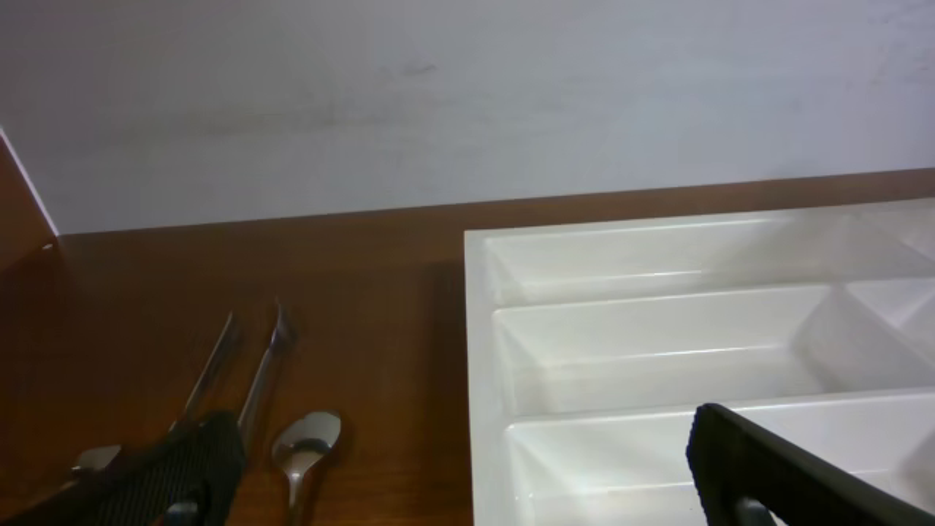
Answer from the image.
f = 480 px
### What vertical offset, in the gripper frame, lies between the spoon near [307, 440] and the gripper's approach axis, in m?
0.164 down

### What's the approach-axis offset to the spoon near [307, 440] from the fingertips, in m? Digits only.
0.153

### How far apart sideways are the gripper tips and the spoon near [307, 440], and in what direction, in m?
0.104 to the left

